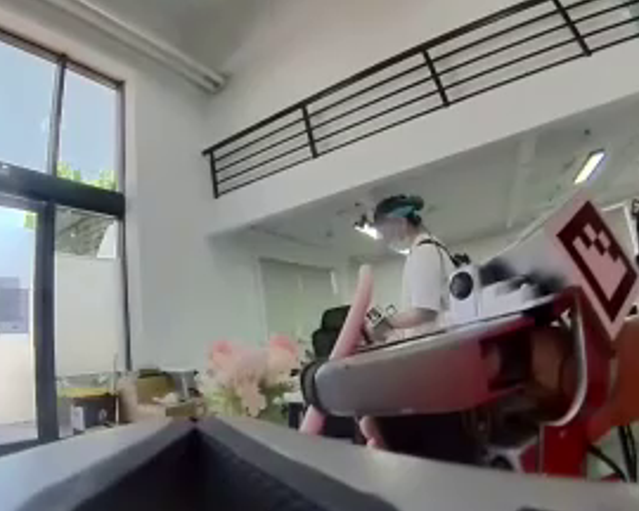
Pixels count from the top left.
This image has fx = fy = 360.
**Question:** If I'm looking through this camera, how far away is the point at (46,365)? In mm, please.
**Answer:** 2437 mm

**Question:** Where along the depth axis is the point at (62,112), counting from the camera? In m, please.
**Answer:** 3.112 m

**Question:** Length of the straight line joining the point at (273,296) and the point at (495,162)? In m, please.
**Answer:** 3.687 m

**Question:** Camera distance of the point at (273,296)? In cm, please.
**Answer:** 593.4 cm

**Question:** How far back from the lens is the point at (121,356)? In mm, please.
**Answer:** 3263 mm

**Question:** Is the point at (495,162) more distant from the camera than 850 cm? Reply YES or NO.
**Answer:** NO

